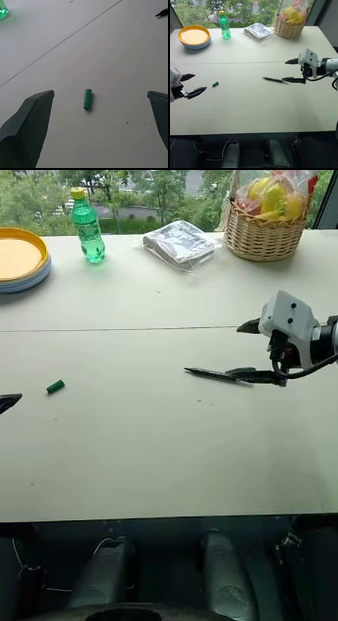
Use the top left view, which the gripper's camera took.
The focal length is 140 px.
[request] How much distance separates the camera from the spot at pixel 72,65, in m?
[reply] 0.255 metres.
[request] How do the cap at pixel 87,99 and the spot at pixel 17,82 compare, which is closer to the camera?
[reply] The cap at pixel 87,99.
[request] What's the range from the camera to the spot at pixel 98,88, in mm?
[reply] 219 millimetres.
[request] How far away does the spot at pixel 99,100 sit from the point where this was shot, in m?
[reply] 0.208 metres.
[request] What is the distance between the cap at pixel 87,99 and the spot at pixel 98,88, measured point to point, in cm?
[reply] 2.7 centimetres.
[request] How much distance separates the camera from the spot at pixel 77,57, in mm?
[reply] 264 millimetres.
